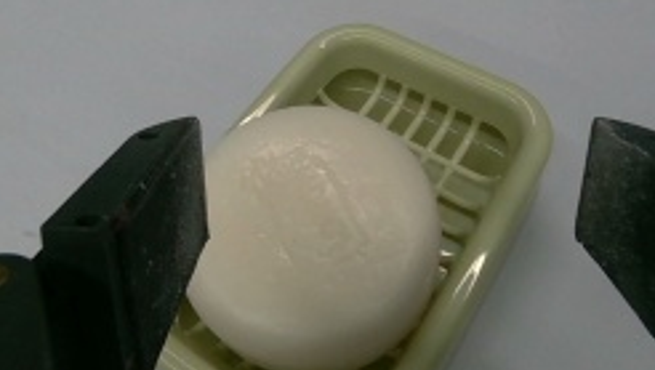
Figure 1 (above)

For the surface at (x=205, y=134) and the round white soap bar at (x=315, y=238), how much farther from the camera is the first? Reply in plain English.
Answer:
3.3 inches more distance.
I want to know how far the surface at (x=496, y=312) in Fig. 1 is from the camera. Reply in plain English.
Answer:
6.9 inches, roughly.
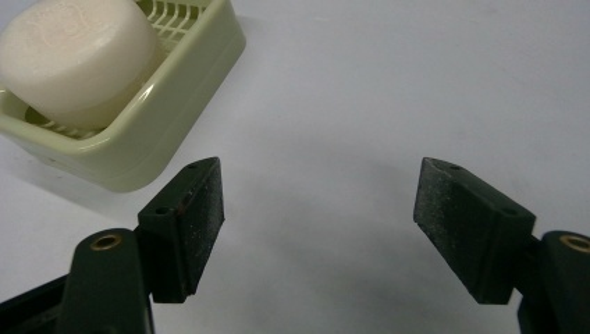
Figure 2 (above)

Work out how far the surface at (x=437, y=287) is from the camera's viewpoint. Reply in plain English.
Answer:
It's about 4.3 inches away.
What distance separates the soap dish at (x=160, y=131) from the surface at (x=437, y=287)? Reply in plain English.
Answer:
approx 5.2 inches
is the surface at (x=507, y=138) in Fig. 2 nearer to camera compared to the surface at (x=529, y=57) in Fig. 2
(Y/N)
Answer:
Y
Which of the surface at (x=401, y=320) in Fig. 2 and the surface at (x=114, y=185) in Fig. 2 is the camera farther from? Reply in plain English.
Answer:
The surface at (x=114, y=185) in Fig. 2, it's more distant.
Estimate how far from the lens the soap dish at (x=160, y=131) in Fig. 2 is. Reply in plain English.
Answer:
I'd estimate 5.5 inches.
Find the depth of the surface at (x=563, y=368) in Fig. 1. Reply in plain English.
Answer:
Looks like 6.5 inches.
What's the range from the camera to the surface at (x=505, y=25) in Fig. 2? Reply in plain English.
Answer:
It's 6.6 inches away.
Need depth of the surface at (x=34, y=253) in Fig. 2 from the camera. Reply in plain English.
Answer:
About 5.3 inches from the camera.
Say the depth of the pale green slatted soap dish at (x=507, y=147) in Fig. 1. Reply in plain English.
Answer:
About 7.0 inches.
